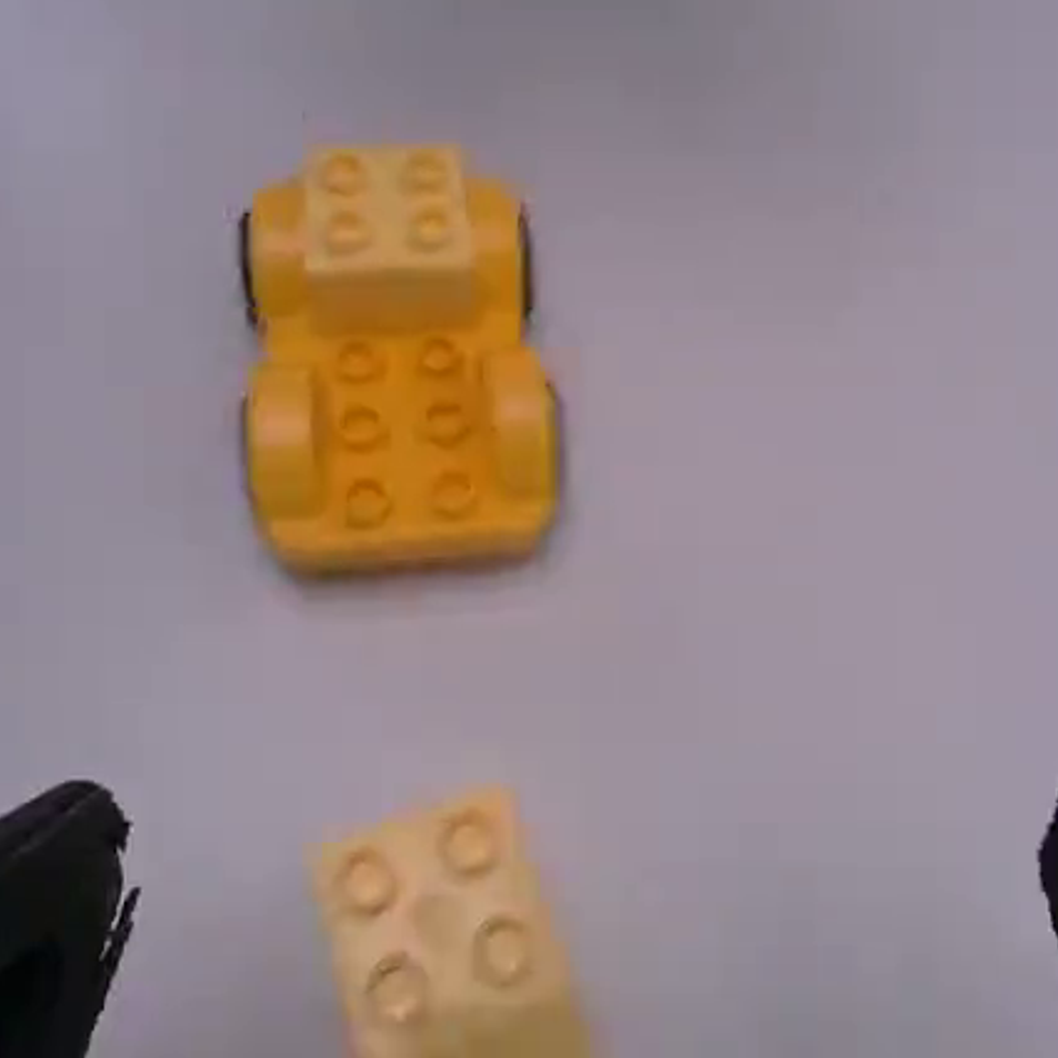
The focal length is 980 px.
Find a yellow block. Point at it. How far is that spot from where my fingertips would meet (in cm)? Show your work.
Where the fingertips would meet: at (590, 833), depth ≈ 9.5 cm
Yellow block: at (449, 962), depth ≈ 14.5 cm
Forward = object depth - fingertip depth = 14.5 - 9.5 = 5.0 cm
Right of the fingertips ≈ -2.1 cm
Down from the fingertips ≈ 3.8 cm
Total distance = √(forward² + right² + down²) = √(5.0² + (-2.1)² + 3.8²) = 6.6 cm
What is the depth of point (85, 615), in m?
0.185
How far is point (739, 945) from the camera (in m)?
0.169
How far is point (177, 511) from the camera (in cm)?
19.9
